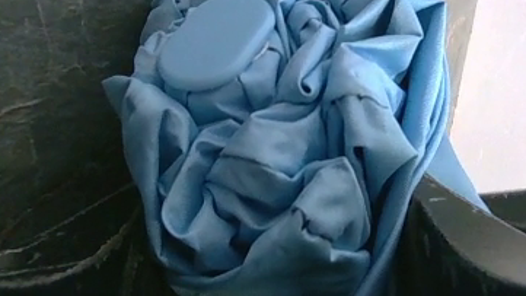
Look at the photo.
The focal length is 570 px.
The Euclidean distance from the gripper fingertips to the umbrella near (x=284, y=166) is 6 cm.
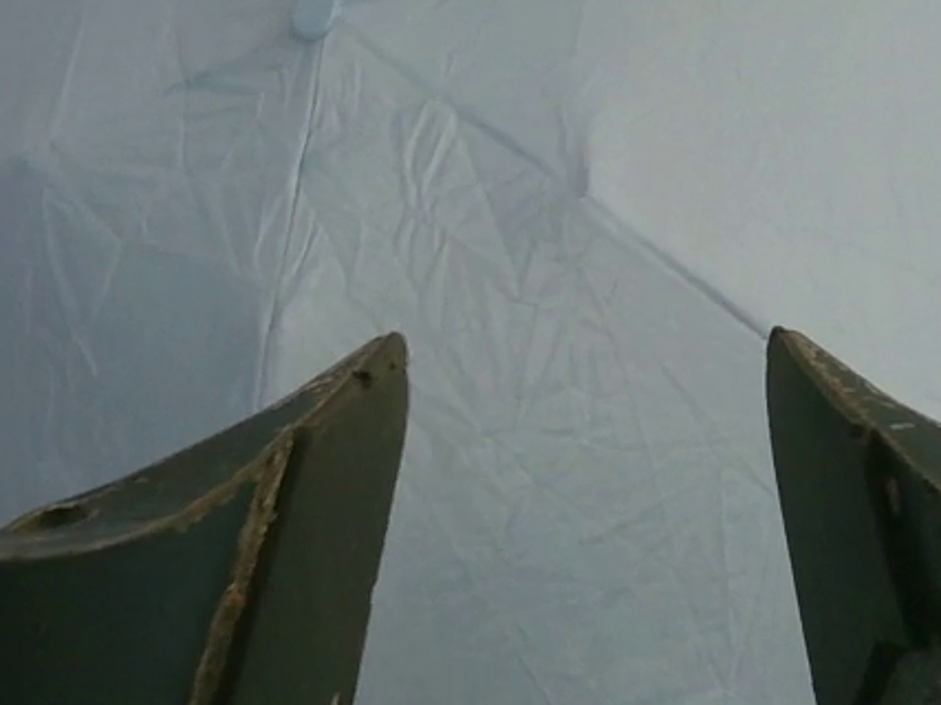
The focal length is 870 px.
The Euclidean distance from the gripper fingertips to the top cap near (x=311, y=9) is 21 cm.
